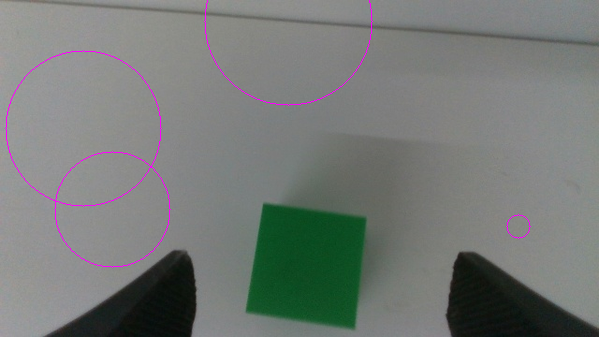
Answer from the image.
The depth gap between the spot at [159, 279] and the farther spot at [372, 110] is 16.1 centimetres.
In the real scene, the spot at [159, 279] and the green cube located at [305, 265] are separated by 10.9 centimetres, point to point.
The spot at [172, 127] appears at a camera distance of 25.8 centimetres.
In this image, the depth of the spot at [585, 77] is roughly 25.9 centimetres.
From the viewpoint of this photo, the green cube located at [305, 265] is 19.6 centimetres away.
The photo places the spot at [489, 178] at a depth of 25.0 centimetres.
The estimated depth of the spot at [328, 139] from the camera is 25.3 centimetres.
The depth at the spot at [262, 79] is 26.1 centimetres.
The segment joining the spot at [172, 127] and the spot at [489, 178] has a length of 19.2 centimetres.
